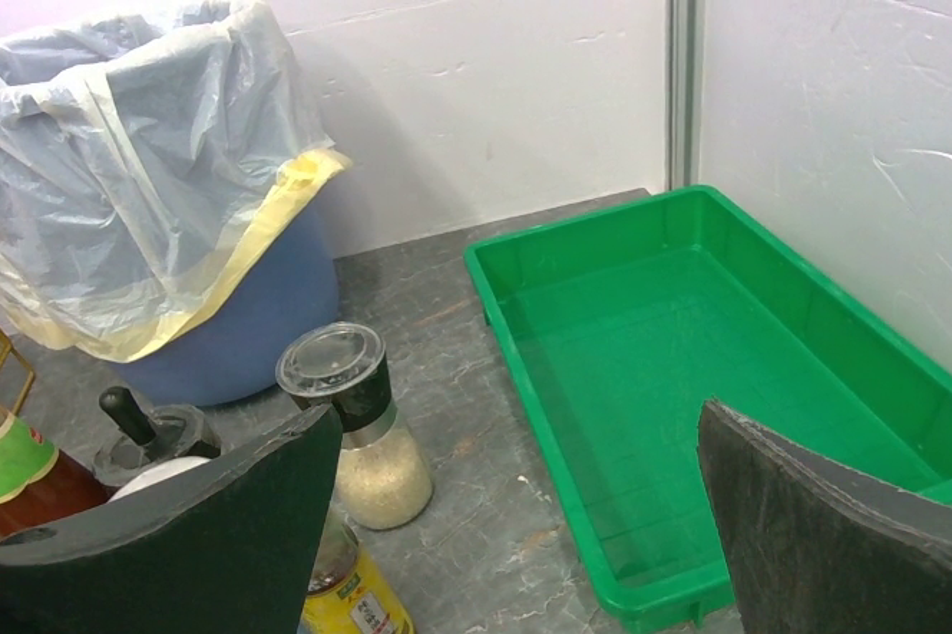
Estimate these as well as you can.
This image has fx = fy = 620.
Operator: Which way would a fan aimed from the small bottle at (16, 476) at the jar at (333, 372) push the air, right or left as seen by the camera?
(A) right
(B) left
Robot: (A) right
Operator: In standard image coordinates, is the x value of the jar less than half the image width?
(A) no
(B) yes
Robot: (B) yes
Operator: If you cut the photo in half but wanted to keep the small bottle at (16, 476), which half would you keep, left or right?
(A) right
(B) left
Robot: (B) left
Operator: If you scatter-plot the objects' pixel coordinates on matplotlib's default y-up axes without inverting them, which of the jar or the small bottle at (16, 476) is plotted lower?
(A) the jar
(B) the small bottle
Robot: (A) the jar
